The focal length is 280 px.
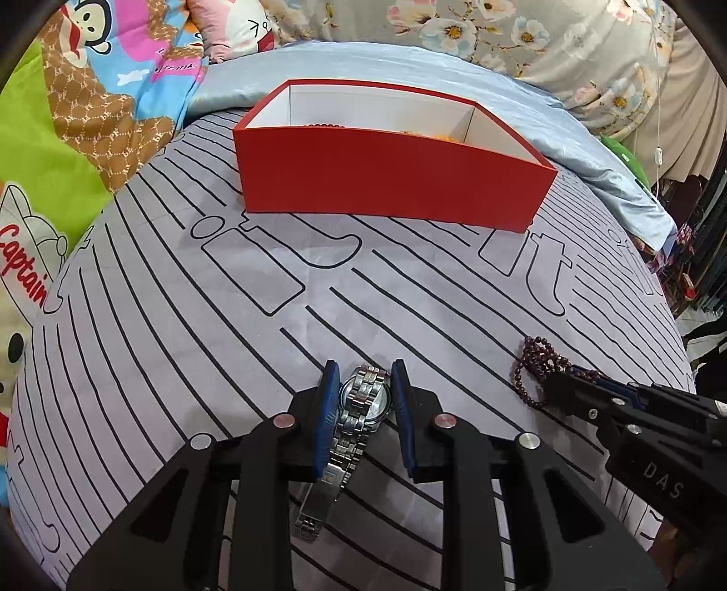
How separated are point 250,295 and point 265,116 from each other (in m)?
0.16

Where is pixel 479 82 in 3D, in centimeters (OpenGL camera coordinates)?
(36.0, 66.3, -62.8)

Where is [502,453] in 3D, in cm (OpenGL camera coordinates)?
(4.1, -4.7, -6.6)

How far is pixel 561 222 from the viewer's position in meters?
0.24

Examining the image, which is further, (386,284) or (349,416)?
(386,284)

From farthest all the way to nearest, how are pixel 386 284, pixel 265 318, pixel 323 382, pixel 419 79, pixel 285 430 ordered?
pixel 419 79
pixel 386 284
pixel 265 318
pixel 323 382
pixel 285 430

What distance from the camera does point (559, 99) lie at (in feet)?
2.49

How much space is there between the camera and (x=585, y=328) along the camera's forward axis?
0.16m

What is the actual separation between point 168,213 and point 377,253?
0.17 metres

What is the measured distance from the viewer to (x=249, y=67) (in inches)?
16.52

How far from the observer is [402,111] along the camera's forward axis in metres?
0.28

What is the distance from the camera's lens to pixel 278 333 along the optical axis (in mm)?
136

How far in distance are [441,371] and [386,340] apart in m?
0.03

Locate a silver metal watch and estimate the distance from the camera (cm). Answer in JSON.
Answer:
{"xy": [358, 409], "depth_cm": 11.4}

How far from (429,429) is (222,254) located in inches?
6.02

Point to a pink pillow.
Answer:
[236, 27]

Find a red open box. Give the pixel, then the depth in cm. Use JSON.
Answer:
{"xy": [390, 177], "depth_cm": 16.8}

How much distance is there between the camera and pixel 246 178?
0.532 ft

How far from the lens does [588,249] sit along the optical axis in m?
0.22

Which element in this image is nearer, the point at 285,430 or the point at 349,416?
the point at 285,430
